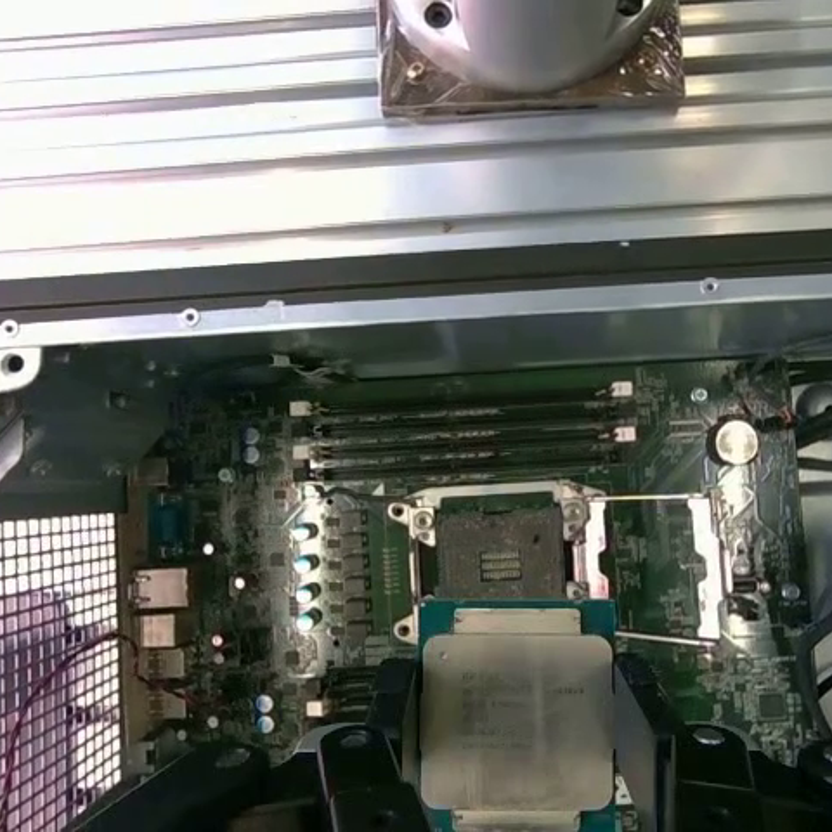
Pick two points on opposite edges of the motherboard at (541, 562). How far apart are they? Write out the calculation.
Real size: about 30.5 cm
Edges: (144, 562), (805, 562)
Size in the image = 805 - 144 = 661 px
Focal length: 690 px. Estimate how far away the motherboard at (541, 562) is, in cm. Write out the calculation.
Distance = focal length * real size / size in the image = 690 * 30.5 / 661 = 31.8 cm
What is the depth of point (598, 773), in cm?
15.3
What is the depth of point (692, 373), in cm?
32.8
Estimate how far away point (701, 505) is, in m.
0.32
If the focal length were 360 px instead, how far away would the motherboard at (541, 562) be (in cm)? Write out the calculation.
Distance = focal length * real size / size in the image = 360 * 30.5 / 661 = 16.6 cm
